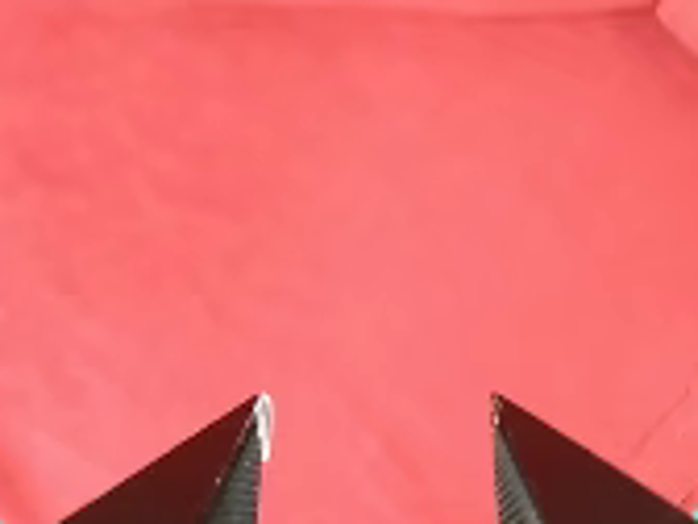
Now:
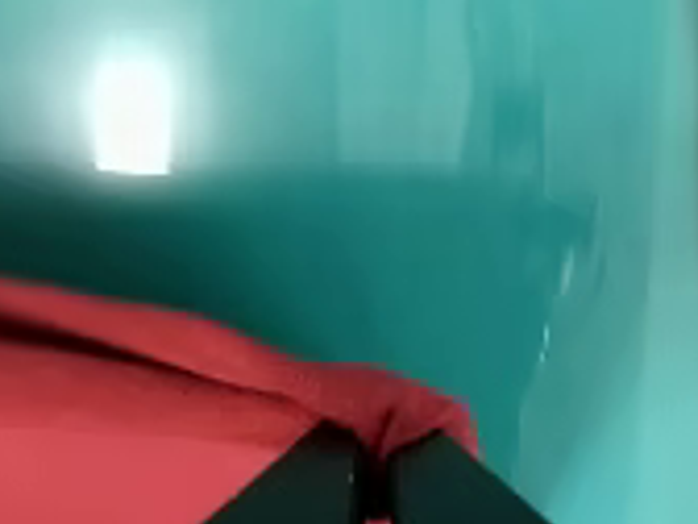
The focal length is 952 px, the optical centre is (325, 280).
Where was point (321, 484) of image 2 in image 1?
on the gripper
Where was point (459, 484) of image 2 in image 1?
on the gripper
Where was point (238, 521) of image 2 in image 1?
on the gripper
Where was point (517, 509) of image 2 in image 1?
on the gripper
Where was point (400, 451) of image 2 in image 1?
on the gripper
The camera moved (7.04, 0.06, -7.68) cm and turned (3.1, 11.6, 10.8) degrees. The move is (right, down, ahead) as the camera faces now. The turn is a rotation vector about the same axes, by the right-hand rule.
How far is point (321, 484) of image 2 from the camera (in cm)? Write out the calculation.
Match in image 1: it moves with the camera, so can't triangulate
Depth by eye: about 12.9 cm
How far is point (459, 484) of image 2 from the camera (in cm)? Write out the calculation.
Match in image 1: it moves with the camera, so can't triangulate
Depth by eye: about 13.1 cm
